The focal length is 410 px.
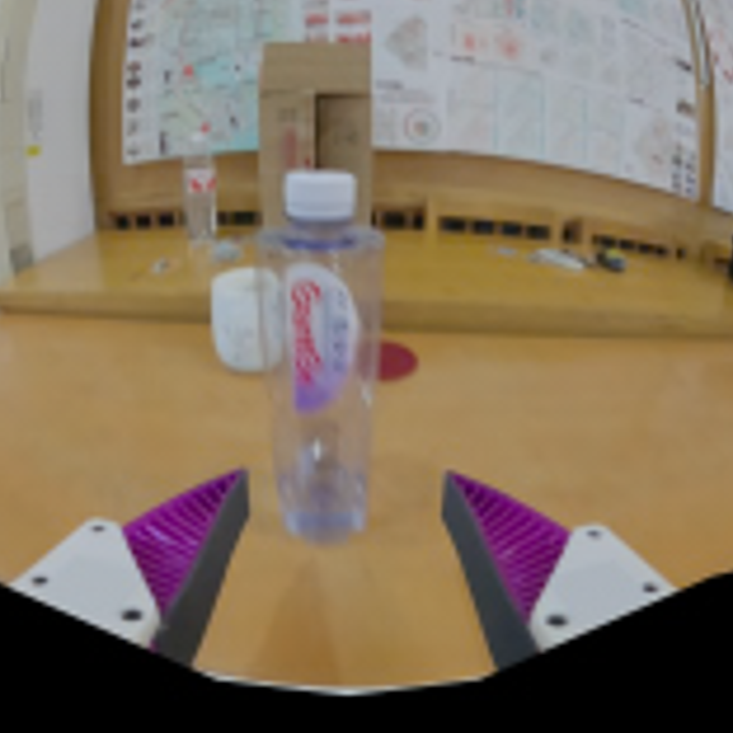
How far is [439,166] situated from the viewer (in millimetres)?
888

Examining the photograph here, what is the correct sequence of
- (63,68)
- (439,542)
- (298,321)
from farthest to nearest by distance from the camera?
(63,68) → (439,542) → (298,321)

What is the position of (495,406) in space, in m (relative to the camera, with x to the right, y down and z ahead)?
(0.135, 0.044, 0.416)

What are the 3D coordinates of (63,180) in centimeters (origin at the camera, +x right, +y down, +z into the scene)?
(-74.9, -43.7, 72.6)

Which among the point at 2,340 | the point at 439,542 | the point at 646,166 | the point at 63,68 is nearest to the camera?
the point at 439,542

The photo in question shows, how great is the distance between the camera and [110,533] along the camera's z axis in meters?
0.090

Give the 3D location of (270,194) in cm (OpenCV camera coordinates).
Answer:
(-18.4, -32.7, 72.6)

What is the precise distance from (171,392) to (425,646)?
352mm

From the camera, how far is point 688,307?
1.883ft

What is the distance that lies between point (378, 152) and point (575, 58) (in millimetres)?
596

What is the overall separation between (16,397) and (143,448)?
22.4 centimetres

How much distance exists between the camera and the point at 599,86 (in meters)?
0.737

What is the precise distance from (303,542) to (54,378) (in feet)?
1.262

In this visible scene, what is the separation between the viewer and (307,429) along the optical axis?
21.6cm

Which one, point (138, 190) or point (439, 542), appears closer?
point (439, 542)

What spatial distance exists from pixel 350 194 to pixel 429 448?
246 mm

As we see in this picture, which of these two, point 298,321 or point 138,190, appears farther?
point 138,190

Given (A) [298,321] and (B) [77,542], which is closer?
(B) [77,542]

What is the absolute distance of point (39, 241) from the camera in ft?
2.270

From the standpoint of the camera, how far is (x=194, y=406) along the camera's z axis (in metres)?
0.394

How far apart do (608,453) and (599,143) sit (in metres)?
0.884

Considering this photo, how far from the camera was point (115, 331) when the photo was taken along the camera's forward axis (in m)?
0.520

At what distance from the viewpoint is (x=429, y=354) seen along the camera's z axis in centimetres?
50.4
